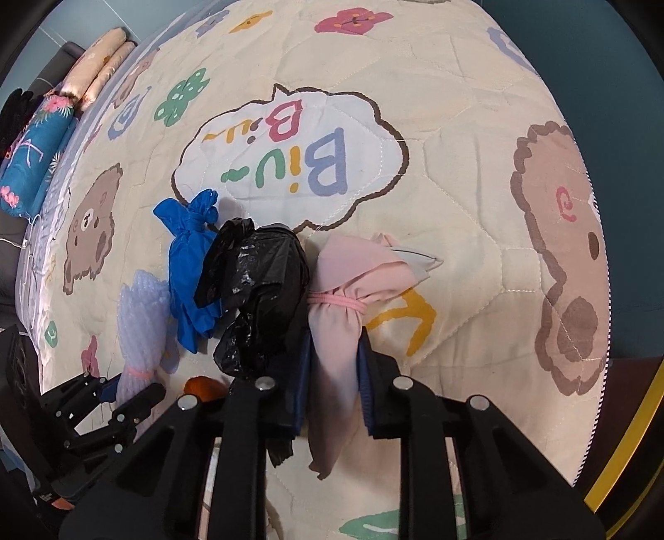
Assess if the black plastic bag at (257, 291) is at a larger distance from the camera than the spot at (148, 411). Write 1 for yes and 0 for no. 0
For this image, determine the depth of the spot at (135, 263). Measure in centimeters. It's about 19.4 cm away.
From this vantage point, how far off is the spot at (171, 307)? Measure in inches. Close to 6.2 in.
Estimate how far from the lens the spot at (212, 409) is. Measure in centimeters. I'd say 6.5 cm.
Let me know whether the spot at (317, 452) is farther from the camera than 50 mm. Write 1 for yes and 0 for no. 1
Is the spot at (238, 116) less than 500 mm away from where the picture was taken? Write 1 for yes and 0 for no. 1
